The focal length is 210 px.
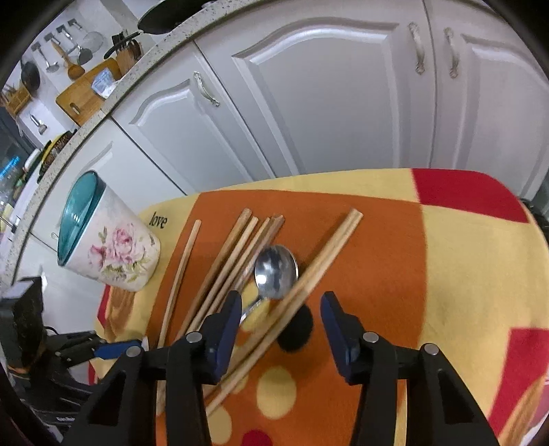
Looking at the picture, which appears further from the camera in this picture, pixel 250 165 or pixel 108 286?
pixel 250 165

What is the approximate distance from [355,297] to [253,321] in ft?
0.266

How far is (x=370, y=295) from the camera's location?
135 mm

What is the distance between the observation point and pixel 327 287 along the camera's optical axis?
0.151 metres

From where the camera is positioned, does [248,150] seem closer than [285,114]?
No

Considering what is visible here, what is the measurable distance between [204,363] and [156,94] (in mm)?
627

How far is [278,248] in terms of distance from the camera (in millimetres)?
159

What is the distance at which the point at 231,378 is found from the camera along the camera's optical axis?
14.1 centimetres

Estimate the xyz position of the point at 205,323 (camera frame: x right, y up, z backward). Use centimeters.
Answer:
(-3.3, -3.7, -8.9)

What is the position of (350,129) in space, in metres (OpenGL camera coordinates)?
(0.167, 0.257, -0.409)

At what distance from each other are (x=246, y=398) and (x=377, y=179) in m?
0.219

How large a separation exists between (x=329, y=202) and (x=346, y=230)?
3.7 centimetres

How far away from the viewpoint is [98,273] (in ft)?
0.582

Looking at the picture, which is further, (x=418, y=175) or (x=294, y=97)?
(x=294, y=97)

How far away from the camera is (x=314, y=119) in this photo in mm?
412

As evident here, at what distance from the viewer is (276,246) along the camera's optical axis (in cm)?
16.1

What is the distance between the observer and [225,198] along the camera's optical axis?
9.72 inches

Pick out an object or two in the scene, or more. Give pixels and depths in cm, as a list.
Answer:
- metal spoon [276, 268]: 15.1 cm
